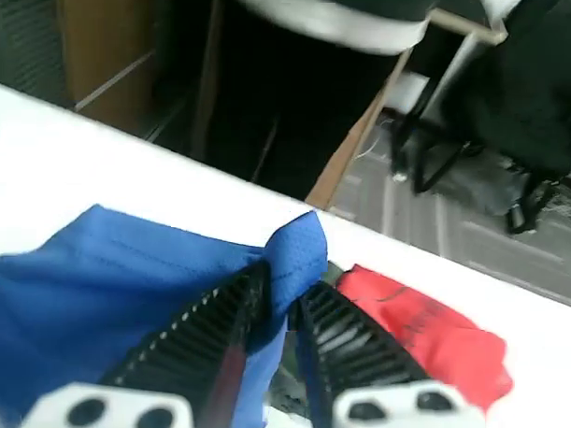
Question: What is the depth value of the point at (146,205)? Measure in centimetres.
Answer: It's about 47.4 centimetres away.

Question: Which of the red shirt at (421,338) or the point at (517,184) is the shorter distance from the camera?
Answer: The red shirt at (421,338) is in front.

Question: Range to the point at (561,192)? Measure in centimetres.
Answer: Approximately 212.6 centimetres.

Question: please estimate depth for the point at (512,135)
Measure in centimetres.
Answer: 172.0 centimetres, roughly.

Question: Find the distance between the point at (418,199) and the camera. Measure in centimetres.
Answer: Its depth is about 181.0 centimetres.

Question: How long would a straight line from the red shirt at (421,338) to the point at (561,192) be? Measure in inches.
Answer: 85.8 inches

